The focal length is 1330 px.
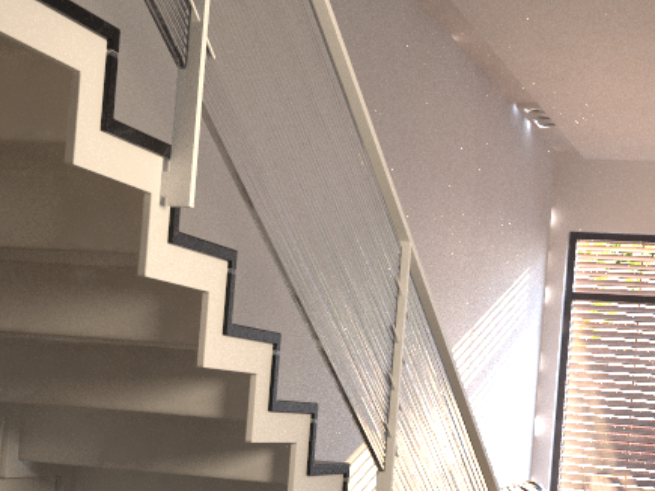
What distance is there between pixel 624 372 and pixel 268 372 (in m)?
7.65

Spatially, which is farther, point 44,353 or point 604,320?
point 604,320

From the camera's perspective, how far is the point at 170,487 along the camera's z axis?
4.06 m

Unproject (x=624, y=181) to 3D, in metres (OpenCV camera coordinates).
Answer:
(2.37, -0.52, 10.61)

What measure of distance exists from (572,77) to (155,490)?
4.77 meters

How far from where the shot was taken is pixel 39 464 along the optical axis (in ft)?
13.2

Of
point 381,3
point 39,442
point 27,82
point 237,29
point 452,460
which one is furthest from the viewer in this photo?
point 381,3

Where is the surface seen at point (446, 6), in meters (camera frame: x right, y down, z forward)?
(0.65, -1.28, 7.38)

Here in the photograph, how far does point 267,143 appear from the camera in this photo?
3.20 meters

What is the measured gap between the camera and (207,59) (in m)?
2.91

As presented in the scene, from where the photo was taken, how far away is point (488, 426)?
915cm

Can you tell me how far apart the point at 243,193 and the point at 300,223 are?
317 mm

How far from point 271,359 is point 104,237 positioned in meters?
0.66

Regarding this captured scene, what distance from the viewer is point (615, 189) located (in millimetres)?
10627

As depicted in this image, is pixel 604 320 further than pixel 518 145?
Yes

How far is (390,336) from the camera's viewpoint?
13.4 ft

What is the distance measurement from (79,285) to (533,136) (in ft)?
23.6

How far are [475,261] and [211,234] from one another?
3.80 meters

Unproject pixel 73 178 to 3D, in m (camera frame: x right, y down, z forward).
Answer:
(-0.53, -0.14, 2.94)

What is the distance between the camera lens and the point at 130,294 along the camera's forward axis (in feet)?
10.5

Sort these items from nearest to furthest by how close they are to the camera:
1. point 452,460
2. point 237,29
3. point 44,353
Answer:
1. point 237,29
2. point 44,353
3. point 452,460

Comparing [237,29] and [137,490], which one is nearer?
[237,29]

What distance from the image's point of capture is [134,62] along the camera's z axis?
4.55 meters
